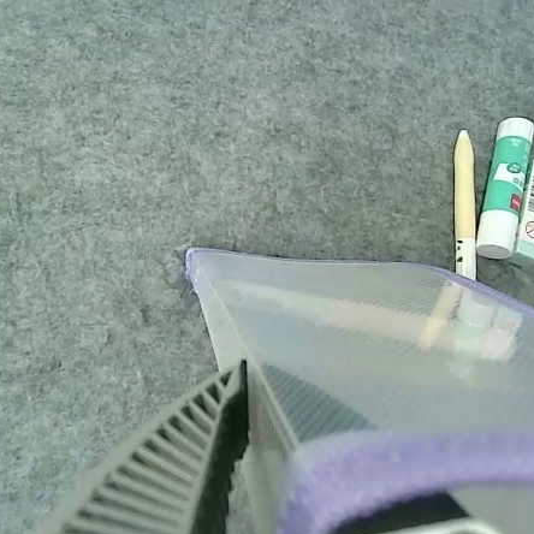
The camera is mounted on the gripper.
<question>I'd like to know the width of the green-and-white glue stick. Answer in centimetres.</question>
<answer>1.9 cm</answer>
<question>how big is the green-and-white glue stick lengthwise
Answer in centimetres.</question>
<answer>8.6 cm</answer>
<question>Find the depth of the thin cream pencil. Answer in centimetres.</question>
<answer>31.6 cm</answer>
